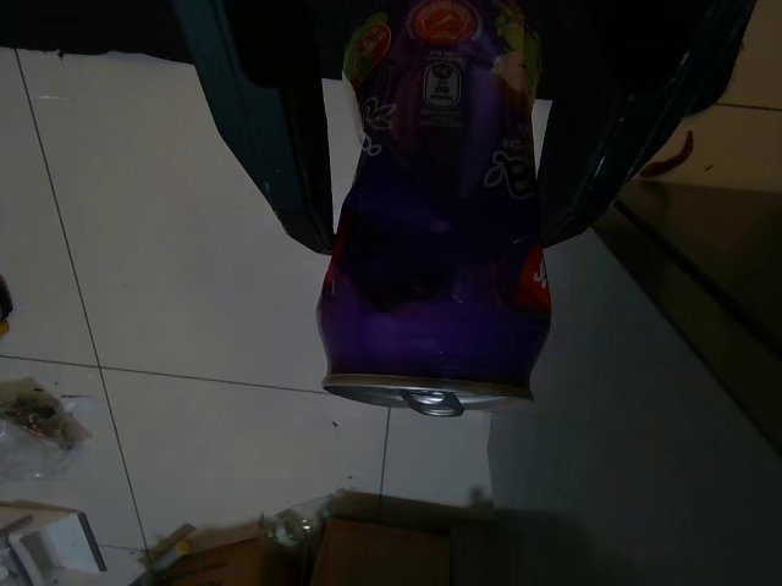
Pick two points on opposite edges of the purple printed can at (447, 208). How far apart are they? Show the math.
Real size ≈ 3.9 cm
Edge pixels: (342, 208), (538, 208)
Apparent size = 538 - 342 = 196 px
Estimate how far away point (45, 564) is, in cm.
98.7
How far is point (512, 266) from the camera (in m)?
0.086
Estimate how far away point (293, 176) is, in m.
0.082
